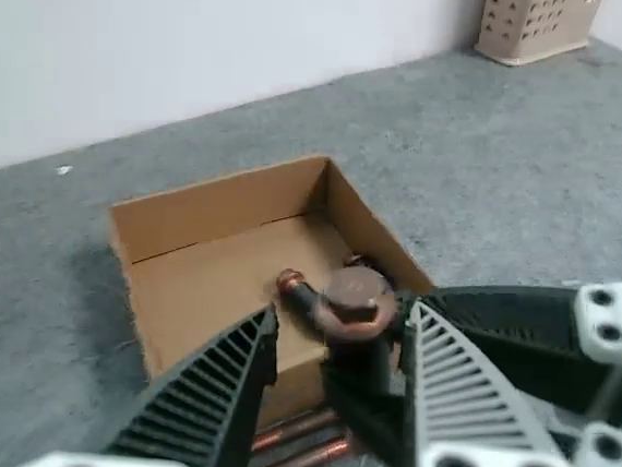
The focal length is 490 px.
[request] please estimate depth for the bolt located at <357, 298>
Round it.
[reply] approx. 12cm
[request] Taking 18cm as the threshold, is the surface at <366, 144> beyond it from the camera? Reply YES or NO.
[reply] YES
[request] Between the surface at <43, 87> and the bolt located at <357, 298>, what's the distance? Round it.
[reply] approx. 39cm
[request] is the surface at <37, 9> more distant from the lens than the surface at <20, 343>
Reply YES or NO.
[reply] YES
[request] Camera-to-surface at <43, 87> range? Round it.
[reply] approx. 40cm
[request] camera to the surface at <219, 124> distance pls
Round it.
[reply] approx. 48cm
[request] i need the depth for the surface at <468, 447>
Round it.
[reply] approx. 8cm
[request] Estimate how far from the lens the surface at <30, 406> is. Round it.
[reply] approx. 26cm
